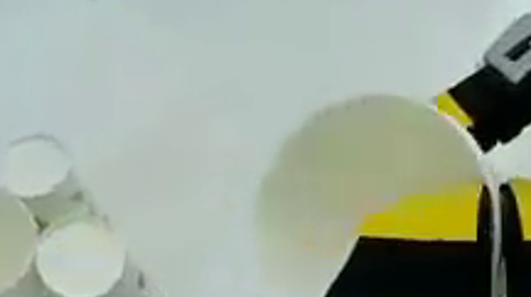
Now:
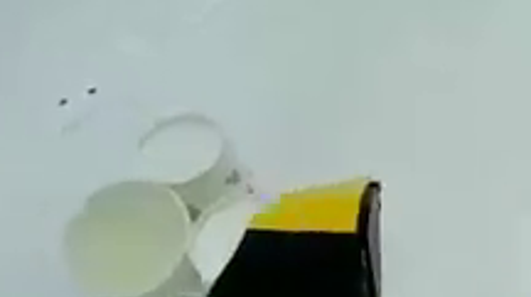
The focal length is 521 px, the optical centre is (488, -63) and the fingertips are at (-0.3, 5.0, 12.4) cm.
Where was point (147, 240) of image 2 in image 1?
[3, 244]
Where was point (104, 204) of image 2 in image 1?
out of view
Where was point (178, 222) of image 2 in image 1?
[27, 231]
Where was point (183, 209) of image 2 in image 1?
[31, 220]
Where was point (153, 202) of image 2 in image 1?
[7, 210]
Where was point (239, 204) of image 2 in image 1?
[78, 224]
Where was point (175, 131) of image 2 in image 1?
[31, 146]
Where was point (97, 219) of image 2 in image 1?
out of view
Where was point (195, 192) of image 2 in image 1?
[44, 206]
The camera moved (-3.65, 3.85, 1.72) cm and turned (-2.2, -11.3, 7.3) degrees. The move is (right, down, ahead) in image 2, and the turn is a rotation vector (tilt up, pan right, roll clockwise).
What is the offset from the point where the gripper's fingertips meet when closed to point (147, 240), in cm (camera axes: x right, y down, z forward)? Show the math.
Match in image 1: (3, 244)
Lens distortion: too large to triangulate
Depth by eye: about 16.5 cm
Right of the camera: about -15.2 cm
Down from the camera: about 13.5 cm
Offset = (right, down, depth) - fingertips = (-15.2, 13.5, 16.5) - (-0.3, 5.0, 12.4) = (-14.9, 8.5, 4.1) cm
Between the fingers? no
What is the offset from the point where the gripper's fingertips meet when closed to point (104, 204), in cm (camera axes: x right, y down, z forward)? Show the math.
Match in image 1: out of view, so can't triangulate
Depth by eye: about 17.4 cm
Right of the camera: about -18.5 cm
Down from the camera: about 12.9 cm
Offset = (right, down, depth) - fingertips = (-18.5, 12.9, 17.4) - (-0.3, 5.0, 12.4) = (-18.2, 7.9, 5.0) cm
Between the fingers? no
